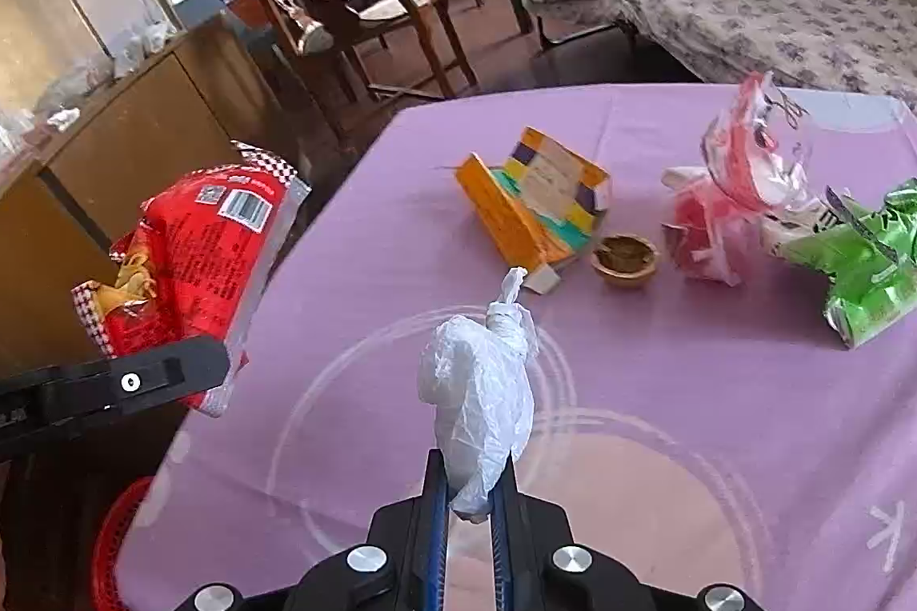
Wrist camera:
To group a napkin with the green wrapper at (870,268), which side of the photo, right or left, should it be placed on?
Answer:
right
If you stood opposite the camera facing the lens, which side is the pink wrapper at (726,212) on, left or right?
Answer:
left
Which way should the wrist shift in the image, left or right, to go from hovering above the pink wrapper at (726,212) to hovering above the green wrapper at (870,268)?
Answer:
right
